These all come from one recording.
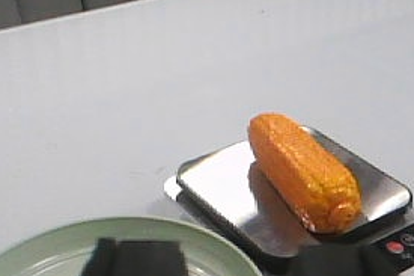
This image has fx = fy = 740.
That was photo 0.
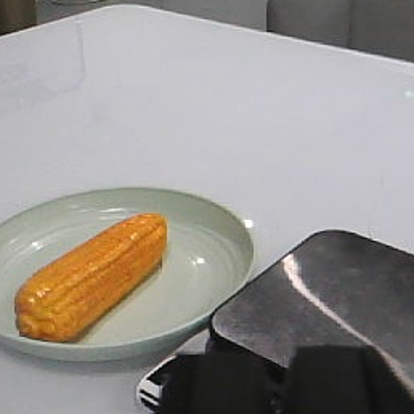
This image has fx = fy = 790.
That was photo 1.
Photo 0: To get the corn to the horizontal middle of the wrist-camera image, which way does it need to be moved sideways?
Left
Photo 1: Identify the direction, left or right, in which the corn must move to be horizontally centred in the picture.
Right
